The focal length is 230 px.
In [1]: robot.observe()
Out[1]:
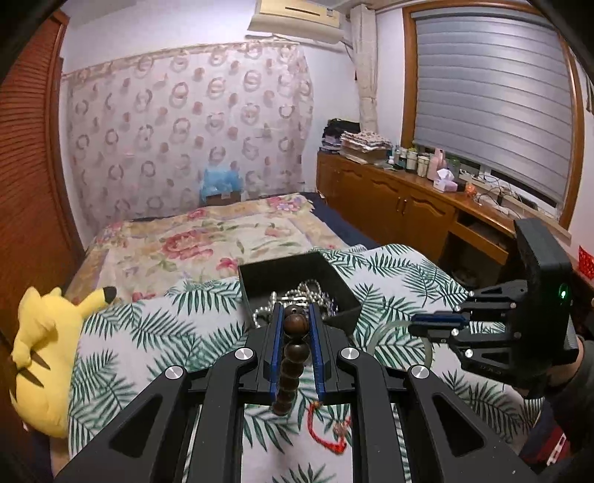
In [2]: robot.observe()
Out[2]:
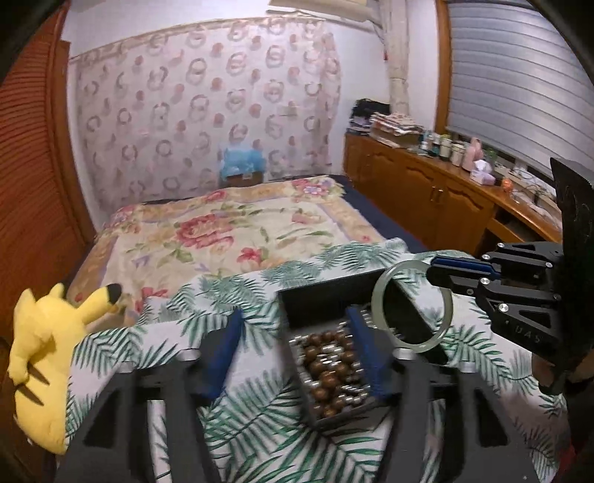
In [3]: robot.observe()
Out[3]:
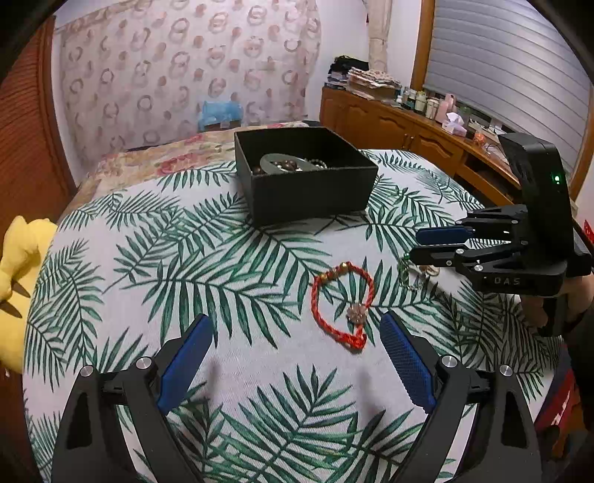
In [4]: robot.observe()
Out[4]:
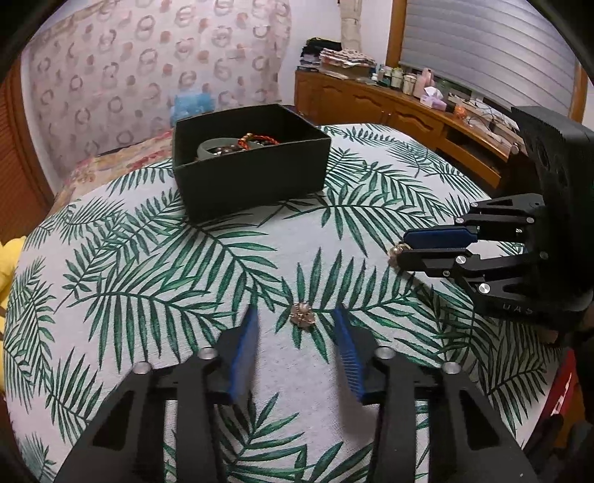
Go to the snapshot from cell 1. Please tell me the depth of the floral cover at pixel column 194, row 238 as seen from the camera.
Roughly 106.3 cm.

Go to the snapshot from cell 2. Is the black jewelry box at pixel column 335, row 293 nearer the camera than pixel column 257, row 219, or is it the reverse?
The black jewelry box at pixel column 335, row 293 sits closer.

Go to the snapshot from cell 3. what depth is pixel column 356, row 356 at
Looks like 14.0 cm.

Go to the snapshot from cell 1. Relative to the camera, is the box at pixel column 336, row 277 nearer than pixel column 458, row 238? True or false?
true

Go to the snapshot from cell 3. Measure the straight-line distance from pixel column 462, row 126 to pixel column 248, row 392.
Around 164.6 cm.

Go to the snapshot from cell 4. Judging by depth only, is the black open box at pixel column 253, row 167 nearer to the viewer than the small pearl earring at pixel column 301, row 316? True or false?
false

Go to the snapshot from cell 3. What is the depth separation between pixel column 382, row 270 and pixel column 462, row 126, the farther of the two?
Close to 79.9 cm.

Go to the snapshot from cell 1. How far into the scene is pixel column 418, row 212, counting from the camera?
Somewhere near 128.2 cm.

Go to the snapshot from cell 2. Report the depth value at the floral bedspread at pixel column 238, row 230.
Around 94.0 cm.

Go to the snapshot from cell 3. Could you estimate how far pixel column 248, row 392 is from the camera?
11.9 cm.

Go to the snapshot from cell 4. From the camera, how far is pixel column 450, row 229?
Its depth is about 14.1 cm.

